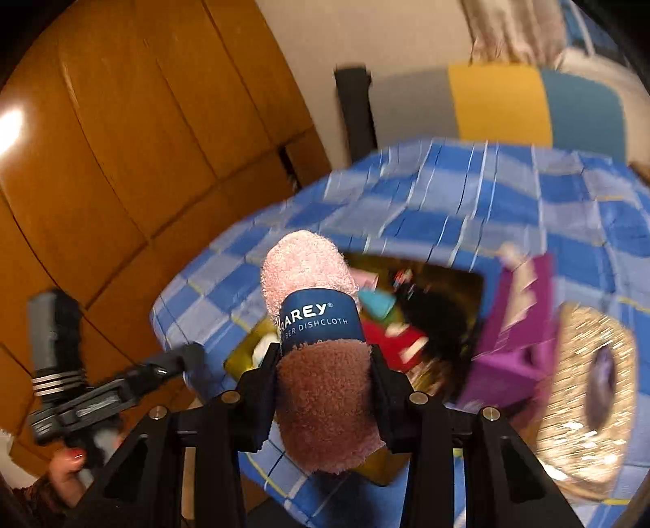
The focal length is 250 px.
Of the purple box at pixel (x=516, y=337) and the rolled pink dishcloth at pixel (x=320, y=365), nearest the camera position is the rolled pink dishcloth.
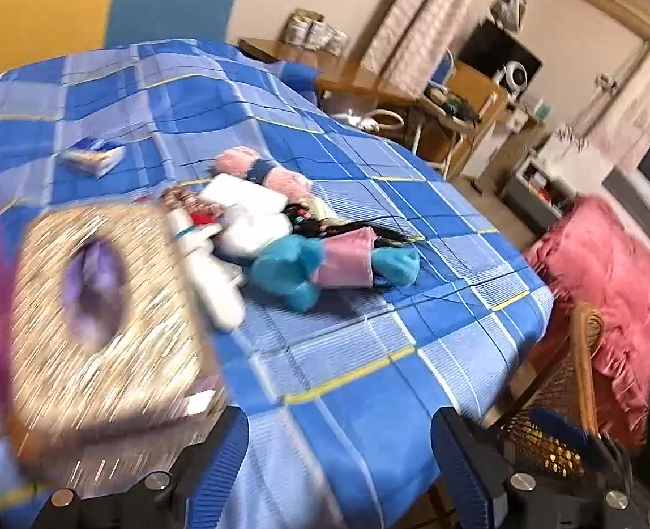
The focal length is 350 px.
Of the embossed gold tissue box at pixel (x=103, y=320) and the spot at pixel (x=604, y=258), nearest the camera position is the embossed gold tissue box at pixel (x=103, y=320).
